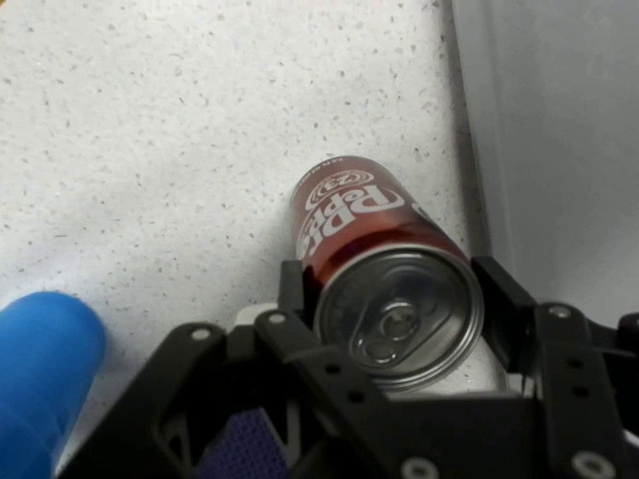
Question: Nearer to camera: point (526, 413), or point (352, 246)?
Answer: point (526, 413)

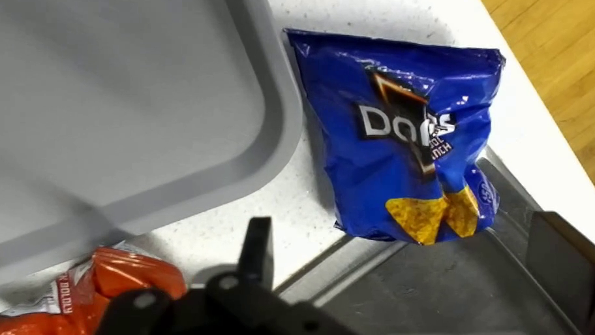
Question: Nearer to camera: the grey tray at (85, 80), or the orange-red chip bag at (59, 324)?
Answer: the grey tray

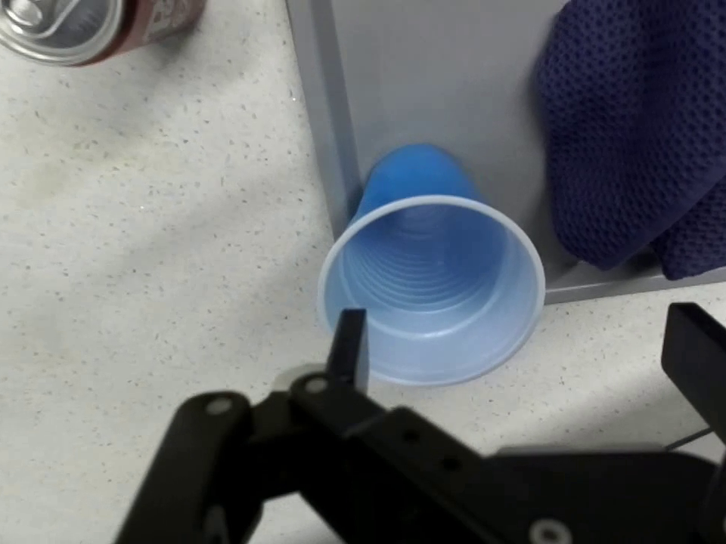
Question: Nearer to camera: the crumpled dark purple cloth at (671, 128), or the blue cup at (438, 295)?
Answer: the crumpled dark purple cloth

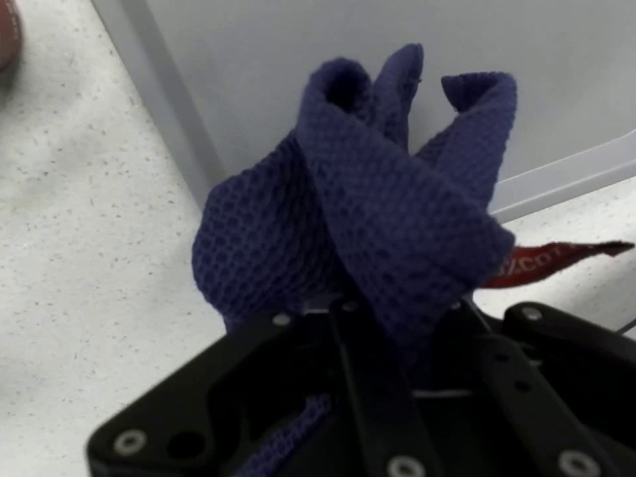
Question: Nearer to camera: point (177, 413), or point (14, 115)?
Answer: point (177, 413)

